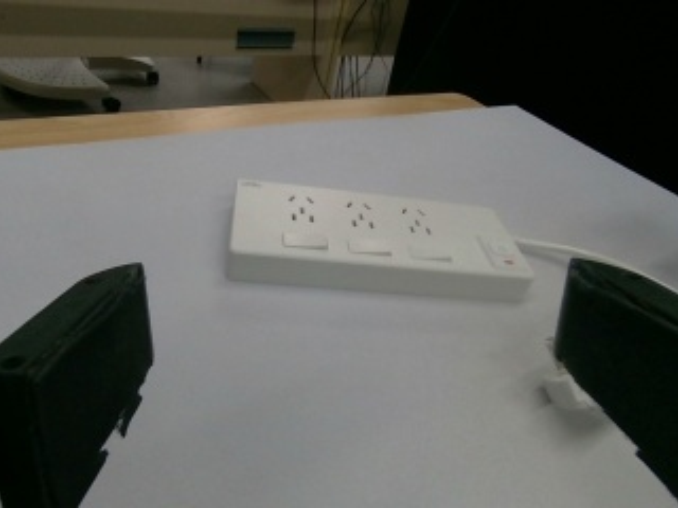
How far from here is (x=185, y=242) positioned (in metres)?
0.313

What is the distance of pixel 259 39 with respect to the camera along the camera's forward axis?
4.896 feet

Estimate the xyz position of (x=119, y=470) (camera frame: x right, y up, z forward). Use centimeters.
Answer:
(-9.5, -9.4, 19.2)

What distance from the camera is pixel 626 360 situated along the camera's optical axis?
0.257 feet

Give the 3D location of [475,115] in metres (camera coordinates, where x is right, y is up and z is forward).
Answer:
(0.183, 0.188, 0.635)

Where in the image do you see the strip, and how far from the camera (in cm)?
(376, 240), 32.1 cm

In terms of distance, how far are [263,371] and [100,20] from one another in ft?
4.433

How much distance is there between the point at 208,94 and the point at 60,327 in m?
2.108

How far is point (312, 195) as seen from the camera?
1.143ft

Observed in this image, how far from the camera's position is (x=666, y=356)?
0.234 ft

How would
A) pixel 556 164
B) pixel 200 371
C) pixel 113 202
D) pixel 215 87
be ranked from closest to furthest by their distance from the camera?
pixel 200 371, pixel 113 202, pixel 556 164, pixel 215 87

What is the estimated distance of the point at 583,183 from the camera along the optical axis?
0.536 metres

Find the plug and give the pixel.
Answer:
[564,388]

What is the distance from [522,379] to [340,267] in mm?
130

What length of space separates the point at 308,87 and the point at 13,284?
1678mm

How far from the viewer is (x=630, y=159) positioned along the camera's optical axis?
3.306ft

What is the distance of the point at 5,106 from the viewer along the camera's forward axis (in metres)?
1.555

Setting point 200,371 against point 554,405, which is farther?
point 554,405

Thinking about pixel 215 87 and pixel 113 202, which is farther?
pixel 215 87
